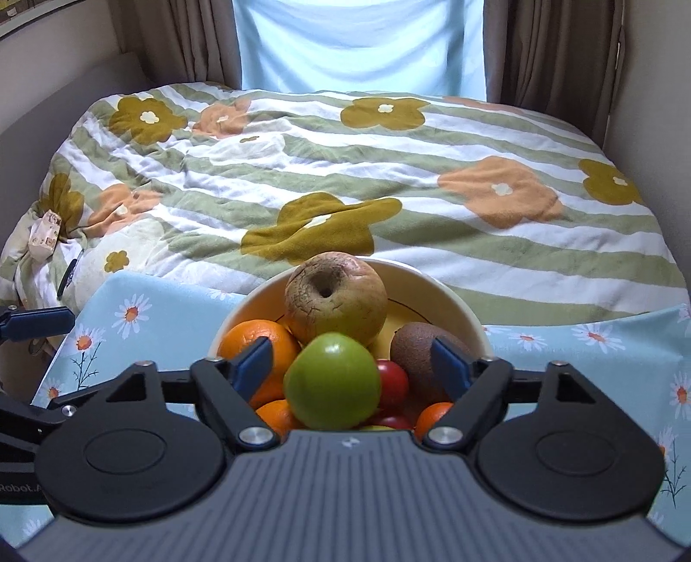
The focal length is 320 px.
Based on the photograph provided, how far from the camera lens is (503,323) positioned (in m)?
0.439

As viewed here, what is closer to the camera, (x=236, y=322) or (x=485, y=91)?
(x=236, y=322)

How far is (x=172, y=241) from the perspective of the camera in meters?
0.624

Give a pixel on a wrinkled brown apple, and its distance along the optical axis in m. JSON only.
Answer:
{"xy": [337, 298], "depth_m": 0.199}

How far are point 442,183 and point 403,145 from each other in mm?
185

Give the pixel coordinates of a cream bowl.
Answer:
(458,298)

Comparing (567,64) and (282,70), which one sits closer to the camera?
(567,64)

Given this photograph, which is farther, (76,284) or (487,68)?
(487,68)

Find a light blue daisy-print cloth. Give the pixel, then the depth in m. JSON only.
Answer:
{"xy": [143, 320], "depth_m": 0.275}

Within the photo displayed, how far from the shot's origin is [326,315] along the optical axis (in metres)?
0.196

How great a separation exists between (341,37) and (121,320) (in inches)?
53.66

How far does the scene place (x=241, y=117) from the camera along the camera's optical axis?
3.228 feet

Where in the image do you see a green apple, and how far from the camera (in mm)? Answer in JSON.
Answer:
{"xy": [333, 381], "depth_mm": 130}

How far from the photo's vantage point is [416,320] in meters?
0.249

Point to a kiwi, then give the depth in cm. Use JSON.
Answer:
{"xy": [415, 346], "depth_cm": 20.2}

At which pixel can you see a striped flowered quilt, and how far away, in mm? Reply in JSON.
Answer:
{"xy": [346, 173], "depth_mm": 728}

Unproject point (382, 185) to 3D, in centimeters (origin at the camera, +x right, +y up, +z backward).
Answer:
(7.2, 17.8, -68.3)

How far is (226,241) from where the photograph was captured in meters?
0.604

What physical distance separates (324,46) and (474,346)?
4.653ft

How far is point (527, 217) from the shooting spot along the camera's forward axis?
1.890 feet

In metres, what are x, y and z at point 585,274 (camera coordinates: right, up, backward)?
(0.425, -0.014, -0.465)

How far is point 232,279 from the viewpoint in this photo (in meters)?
0.524

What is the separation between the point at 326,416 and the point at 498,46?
52.37 inches
